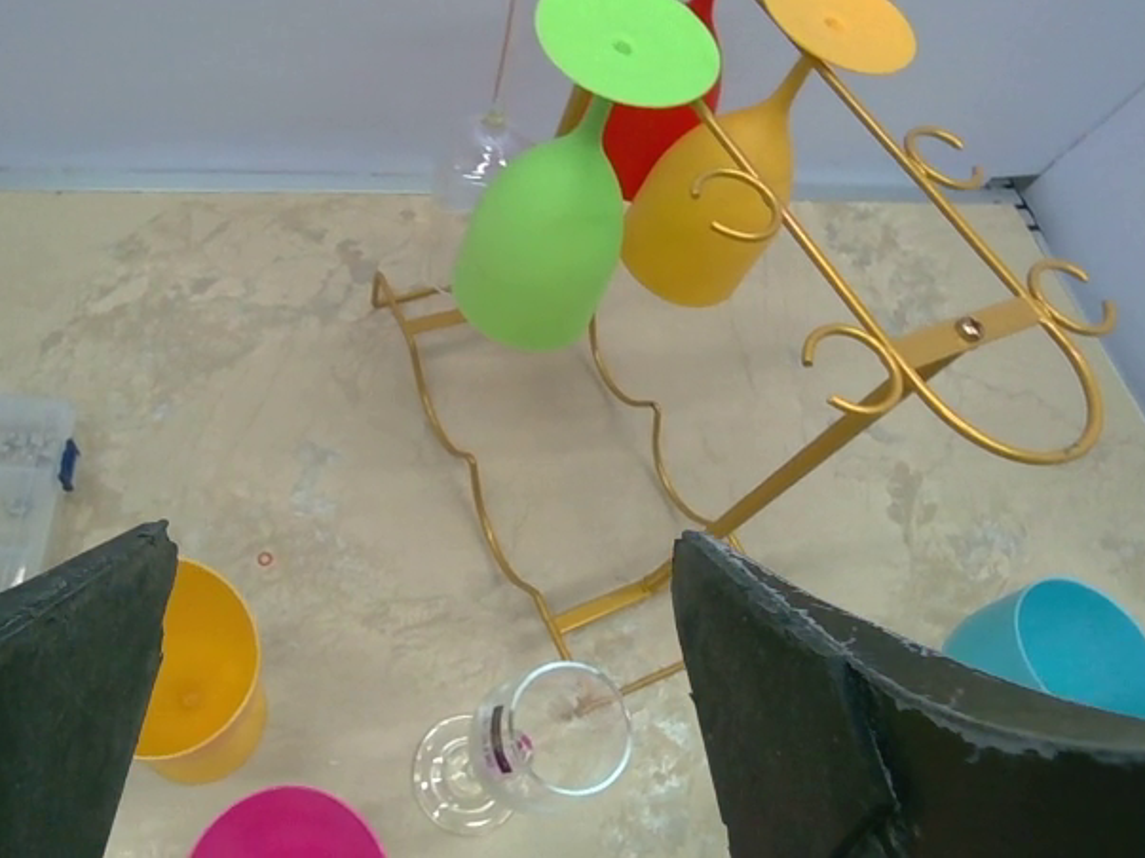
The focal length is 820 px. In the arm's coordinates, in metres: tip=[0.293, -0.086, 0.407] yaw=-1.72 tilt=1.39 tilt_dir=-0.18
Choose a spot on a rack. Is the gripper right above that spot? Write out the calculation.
Rack: pixel (916, 354)
Going straight down, the gripper lands at: (338, 787)
Gap right in the picture ≈ 0.171 m
Gap up in the picture ≈ 0.102 m
Picture right, in the arm's axes = (cos(yaw), sin(yaw)) = (cos(-1.72), sin(-1.72)) = (-0.149, -0.989)
Picture up, in the arm's axes = (-sin(yaw), cos(yaw)) = (0.989, -0.149)
Move = gap right × picture right + gap up × picture up = 0.171 × (-0.149, -0.989) + 0.102 × (0.989, -0.149) = (0.075, -0.184) m
Goal = tip + move = (0.293, -0.086) + (0.075, -0.184) = (0.368, -0.270) m
Distance to move = √(0.075² + (-0.184)²) = 0.199 m
Lined up (within 0.02 m)? 0.199 ≥ 0.02, so no
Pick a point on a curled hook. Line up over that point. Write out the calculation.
Curled hook: pixel (921, 131)
Going straight down, the gripper lands at: (338, 787)
Gap right in the picture ≈ 0.207 m
Gap up in the picture ≈ 0.214 m
Picture right, in the arm's axes = (cos(yaw), sin(yaw)) = (cos(-1.72), sin(-1.72)) = (-0.149, -0.989)
Picture up, in the arm's axes = (-sin(yaw), cos(yaw)) = (0.989, -0.149)
Move = gap right × picture right + gap up × picture up = 0.207 × (-0.149, -0.989) + 0.214 × (0.989, -0.149) = (0.181, -0.237) m
Goal = tip + move = (0.293, -0.086) + (0.181, -0.237) = (0.474, -0.323) m
Distance to move = √(0.181² + (-0.237)²) = 0.298 m
Lined up before moving (within 0.02 m)? 0.298 ≥ 0.02, so no
